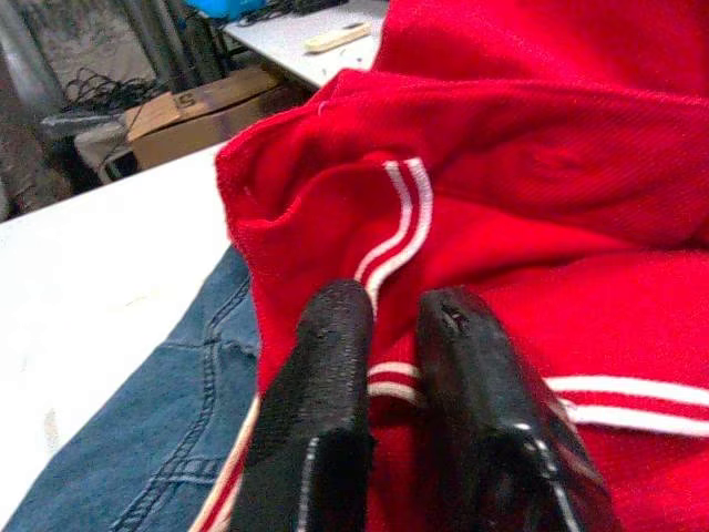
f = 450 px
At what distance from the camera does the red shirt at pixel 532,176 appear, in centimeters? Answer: 10.6 cm from the camera.
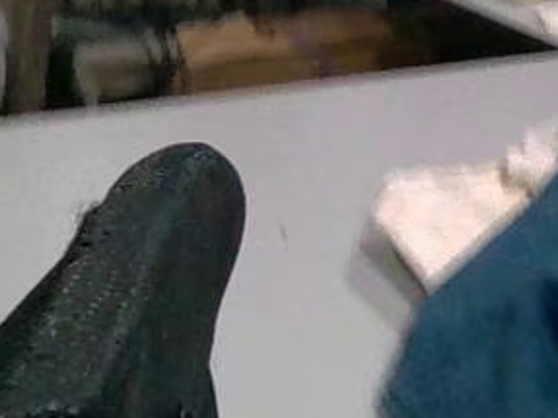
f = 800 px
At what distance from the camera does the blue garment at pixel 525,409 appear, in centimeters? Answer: 28.3 cm from the camera.
